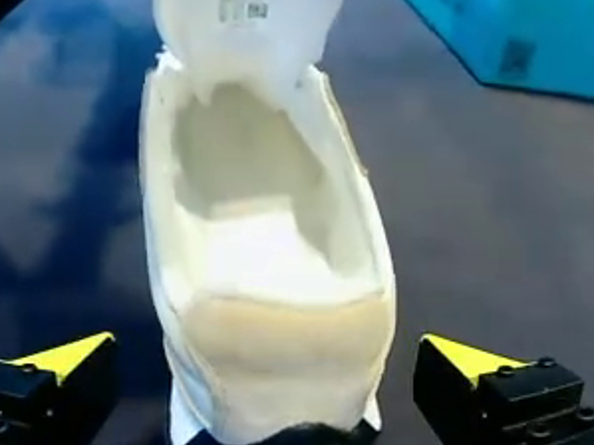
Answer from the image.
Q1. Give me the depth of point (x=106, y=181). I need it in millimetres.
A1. 269 millimetres

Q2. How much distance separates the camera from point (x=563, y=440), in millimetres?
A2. 59 millimetres

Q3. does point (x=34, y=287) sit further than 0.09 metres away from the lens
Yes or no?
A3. Yes

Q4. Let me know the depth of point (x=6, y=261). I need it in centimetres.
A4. 22 centimetres

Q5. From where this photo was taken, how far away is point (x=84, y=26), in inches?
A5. 17 inches

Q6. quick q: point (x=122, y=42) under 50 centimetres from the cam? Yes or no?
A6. Yes

